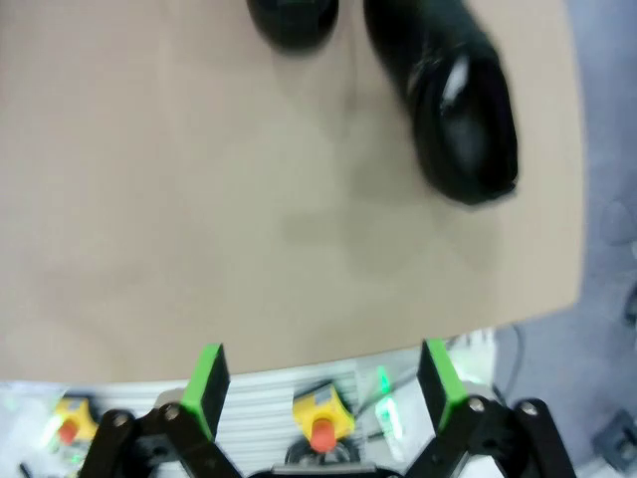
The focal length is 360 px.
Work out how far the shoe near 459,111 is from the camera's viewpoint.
0.247 metres.
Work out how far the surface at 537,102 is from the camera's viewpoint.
0.315 metres.
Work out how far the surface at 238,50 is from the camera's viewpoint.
0.295 metres.
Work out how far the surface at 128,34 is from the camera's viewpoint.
0.281 metres.
